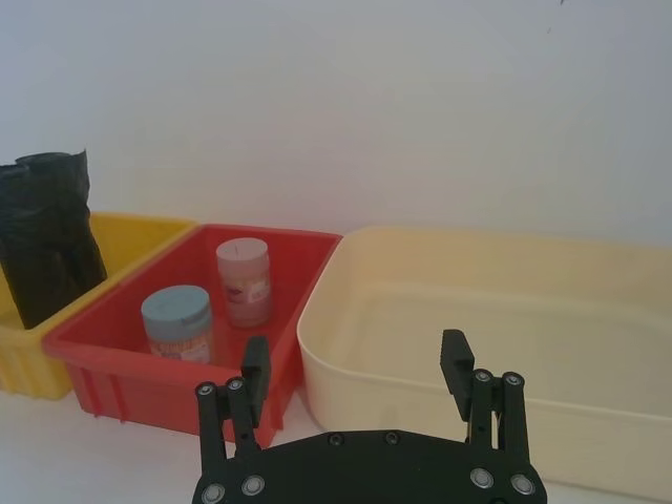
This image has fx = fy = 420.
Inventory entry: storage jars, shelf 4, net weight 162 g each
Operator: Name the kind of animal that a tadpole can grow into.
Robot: A tadpole can grow into a frog or a toad.
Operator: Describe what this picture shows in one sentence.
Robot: A black two-fingered gripper is in front of a yellow bin holding something black, a red bin with two lidded jars, and an empty cream bin, all against a pale wall.
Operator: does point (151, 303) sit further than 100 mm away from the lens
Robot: yes
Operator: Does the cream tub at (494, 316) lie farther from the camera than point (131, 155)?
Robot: no
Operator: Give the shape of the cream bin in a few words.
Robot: Rectangular with rounded corners
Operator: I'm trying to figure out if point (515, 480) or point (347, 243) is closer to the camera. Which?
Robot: The closer one is point (515, 480).
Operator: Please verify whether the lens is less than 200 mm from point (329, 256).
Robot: no
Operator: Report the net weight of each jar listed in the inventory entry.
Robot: Each jar is listed with a net weight of 162 g.
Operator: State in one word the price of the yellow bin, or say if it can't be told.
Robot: Unknown
